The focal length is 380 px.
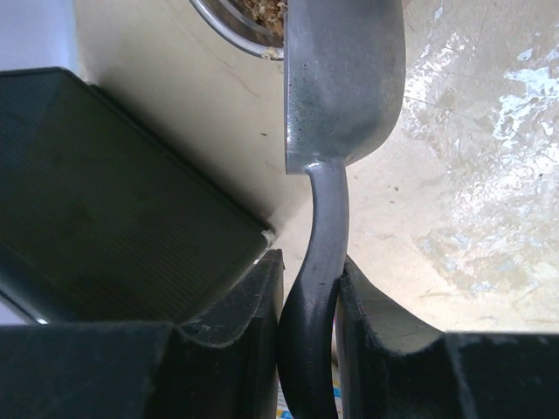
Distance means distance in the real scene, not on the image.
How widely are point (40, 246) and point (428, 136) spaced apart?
281mm

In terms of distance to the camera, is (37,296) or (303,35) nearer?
(303,35)

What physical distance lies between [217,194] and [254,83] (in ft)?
0.453

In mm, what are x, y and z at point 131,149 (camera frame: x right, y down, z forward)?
(-148, -60, 396)

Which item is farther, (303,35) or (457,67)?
(457,67)

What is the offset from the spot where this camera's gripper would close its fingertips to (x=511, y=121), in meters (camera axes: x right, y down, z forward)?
(0.131, -0.082, 0.073)

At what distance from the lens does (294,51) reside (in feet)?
0.349

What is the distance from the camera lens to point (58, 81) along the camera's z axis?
0.407 m

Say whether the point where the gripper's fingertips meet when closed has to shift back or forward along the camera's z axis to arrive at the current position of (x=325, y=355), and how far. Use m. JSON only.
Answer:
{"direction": "back", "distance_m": 0.042}

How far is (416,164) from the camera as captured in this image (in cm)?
28.1

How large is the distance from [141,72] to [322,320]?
15.14 inches

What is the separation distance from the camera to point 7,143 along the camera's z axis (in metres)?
0.321

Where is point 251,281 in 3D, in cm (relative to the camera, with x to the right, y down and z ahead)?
(-0.8, 2.1, 11.1)

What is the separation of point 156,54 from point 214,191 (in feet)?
0.476

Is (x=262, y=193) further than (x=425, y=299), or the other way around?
(x=262, y=193)

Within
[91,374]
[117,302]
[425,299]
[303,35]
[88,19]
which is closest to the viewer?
[91,374]

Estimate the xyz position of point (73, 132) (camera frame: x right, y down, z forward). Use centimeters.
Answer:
(-19.1, -7.2, 37.0)

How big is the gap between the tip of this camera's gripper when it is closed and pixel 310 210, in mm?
247

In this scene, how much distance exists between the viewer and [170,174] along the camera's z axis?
402 millimetres

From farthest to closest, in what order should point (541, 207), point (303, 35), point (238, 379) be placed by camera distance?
point (541, 207), point (303, 35), point (238, 379)

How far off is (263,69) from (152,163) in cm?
15.9

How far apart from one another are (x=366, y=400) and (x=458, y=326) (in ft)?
1.174

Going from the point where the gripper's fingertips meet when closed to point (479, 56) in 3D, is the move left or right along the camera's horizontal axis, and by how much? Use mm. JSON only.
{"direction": "right", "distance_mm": 103}

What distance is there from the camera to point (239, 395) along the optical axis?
63mm

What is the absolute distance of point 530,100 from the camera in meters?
0.206

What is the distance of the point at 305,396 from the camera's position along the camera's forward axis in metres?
0.101

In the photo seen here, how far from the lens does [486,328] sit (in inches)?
13.75
